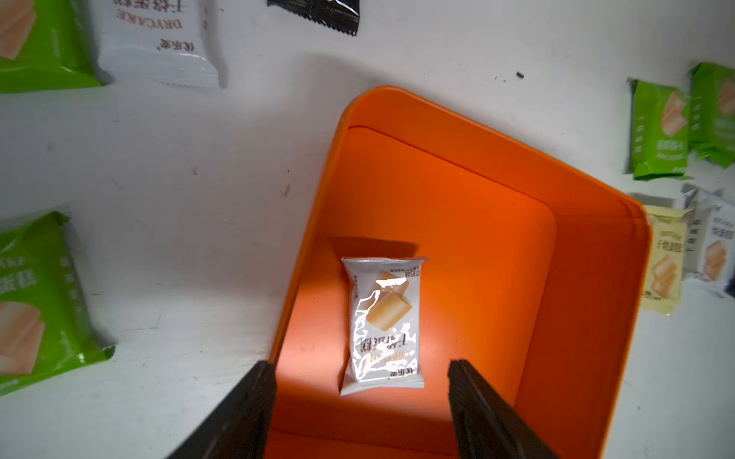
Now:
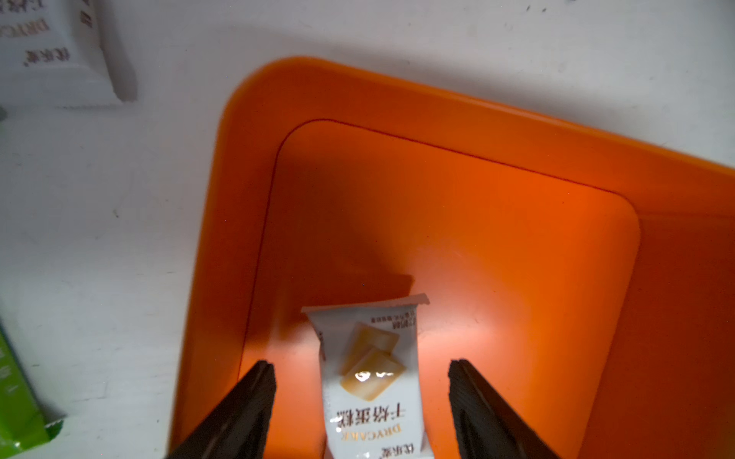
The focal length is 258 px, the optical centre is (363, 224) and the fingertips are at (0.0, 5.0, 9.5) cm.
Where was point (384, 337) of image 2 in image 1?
[399, 283]
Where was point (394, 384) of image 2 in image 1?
[402, 319]
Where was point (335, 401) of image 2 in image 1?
[359, 328]
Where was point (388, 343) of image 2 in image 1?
[401, 288]
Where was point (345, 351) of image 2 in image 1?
[371, 291]
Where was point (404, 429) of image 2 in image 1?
[406, 355]
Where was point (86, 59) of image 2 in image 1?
[206, 53]
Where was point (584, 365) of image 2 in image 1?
[523, 319]
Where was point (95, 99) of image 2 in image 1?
[199, 82]
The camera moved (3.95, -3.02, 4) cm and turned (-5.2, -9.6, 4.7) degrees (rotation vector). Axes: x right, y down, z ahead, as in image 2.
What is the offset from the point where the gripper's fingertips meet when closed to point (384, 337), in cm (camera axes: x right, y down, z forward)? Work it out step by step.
Match in image 1: (399, 283)
Lens distortion: small
Without the rotation = (399, 283) rotated by (5.2, 9.6, -4.7) degrees = (448, 256)
Parallax in y = 256 - 337 = -81 px
Pixels from centre = 256 - 224 = 32 px
Depth = (focal length · move down - pixels from centre · move ahead) / parallax = (258 · (-3.02) - 32 · 4) / (-81) = (-779.16 - 128) / (-81) = -907.16 / (-81) = 11.2 cm
Right of the camera ≈ 0.9 cm
Down from the camera ≈ 4.6 cm
From the fingertips = (right, down, depth) - fingertips = (0.9, 4.6, 11.2) - (0.0, 5.0, 9.5) = (0.9, -0.4, 1.7) cm
Between the fingers? no
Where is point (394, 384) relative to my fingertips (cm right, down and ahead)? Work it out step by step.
Match in image 1: (402, 319)
Lens distortion: small
Without the rotation = (402, 319) rotated by (5.2, 9.6, -4.7) degrees = (453, 291)
Parallax in y = 291 - 384 = -93 px
Pixels from centre = 291 - 224 = 67 px
Depth = (focal length · move down - pixels from centre · move ahead) / parallax = (258 · (-3.02) - 67 · 4) / (-93) = (-779.16 - 268) / (-93) = -1047.16 / (-93) = 11.3 cm
Right of the camera ≈ 1.3 cm
Down from the camera ≈ 6.6 cm
From the fingertips = (right, down, depth) - fingertips = (1.3, 6.6, 11.3) - (0.0, 5.0, 9.5) = (1.3, 1.6, 1.8) cm
Between the fingers? no
